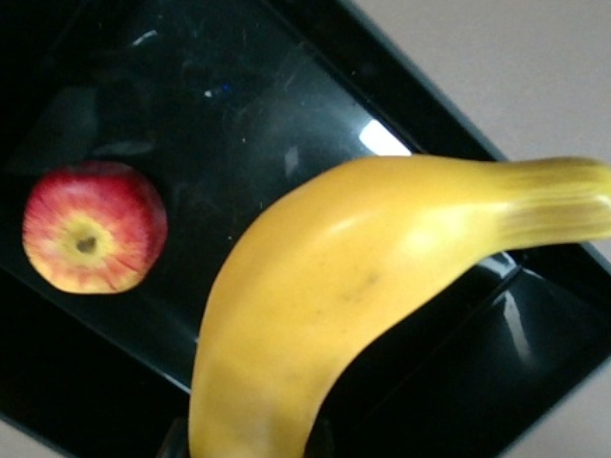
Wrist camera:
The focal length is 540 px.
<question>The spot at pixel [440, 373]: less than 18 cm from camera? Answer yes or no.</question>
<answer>No</answer>
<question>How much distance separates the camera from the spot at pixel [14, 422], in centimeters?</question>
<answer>About 24.7 cm.</answer>
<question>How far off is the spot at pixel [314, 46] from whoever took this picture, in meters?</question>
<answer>It's about 0.305 m away.</answer>
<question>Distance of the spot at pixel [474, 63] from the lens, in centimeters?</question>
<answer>32.2 cm from the camera.</answer>
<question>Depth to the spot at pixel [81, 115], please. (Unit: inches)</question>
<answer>The depth is 12.0 in.</answer>
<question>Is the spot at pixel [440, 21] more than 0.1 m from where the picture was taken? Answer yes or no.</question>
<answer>Yes</answer>
